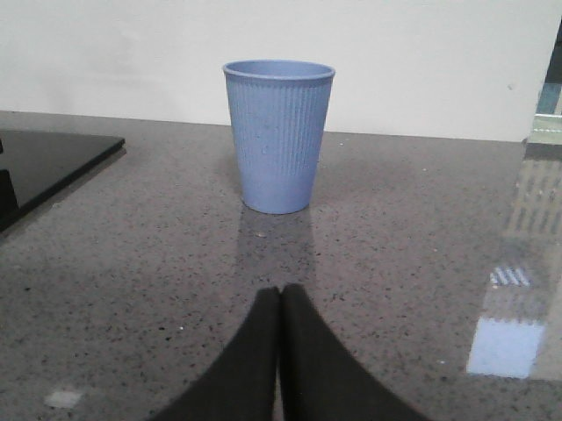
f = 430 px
- Euclidean distance the surface at (353,64) to the surface at (32,117): 16.5 in
- the surface at (545,248) observed depth: 12.0 in
- camera-to-surface at (493,245) distance: 12.0 in
- range to the surface at (387,69): 20.2 in
